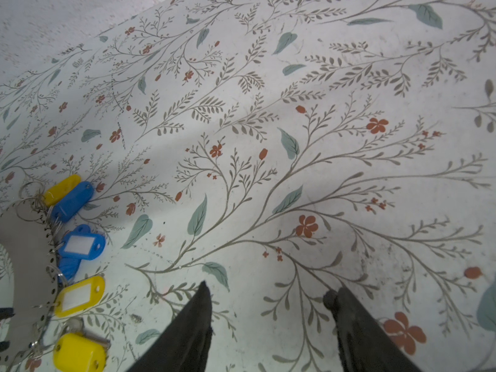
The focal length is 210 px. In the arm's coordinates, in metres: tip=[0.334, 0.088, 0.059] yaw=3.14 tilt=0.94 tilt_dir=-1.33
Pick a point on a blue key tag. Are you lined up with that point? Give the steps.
Blue key tag: pixel (66, 208)
Spot straight below the gripper: (294, 294)
Error right in the image ~ -0.231 m
Error up in the image ~ 0.074 m
Image right, in the arm's axes = (cos(yaw), sin(yaw)) = (cos(3.14), sin(3.14)) = (-1.000, 0.002)
Image up, in the arm's axes = (-sin(yaw), cos(yaw)) = (-0.002, -1.000)
Move = error right * image right + error up * image up = -0.231 * (-1.000, 0.002) + 0.074 * (-0.002, -1.000) = (0.231, -0.074) m
New position = tip + move = (0.334, 0.088) + (0.231, -0.074) = (0.565, 0.014) m
Length of the move = sqrt(0.231**2 + (-0.074)**2) = 0.243 m
Lined up (within 0.02 m)? 0.243 >= 0.02, so no
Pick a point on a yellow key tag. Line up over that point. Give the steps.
Yellow key tag: pixel (78, 296)
Spot straight below the gripper: (294, 294)
Error right in the image ~ -0.188 m
Error up in the image ~ -0.001 m
Image right, in the arm's axes = (cos(yaw), sin(yaw)) = (cos(3.14), sin(3.14)) = (-1.000, 0.002)
Image up, in the arm's axes = (-sin(yaw), cos(yaw)) = (-0.002, -1.000)
Move = error right * image right + error up * image up = -0.188 * (-1.000, 0.002) + (-0.001) * (-0.002, -1.000) = (0.188, 0.001) m
New position = tip + move = (0.334, 0.088) + (0.188, 0.001) = (0.522, 0.089) m
Length of the move = sqrt(0.188**2 + 0.001**2) = 0.188 m
Lined up before the move (within 0.02 m)? 0.188 >= 0.02, so no
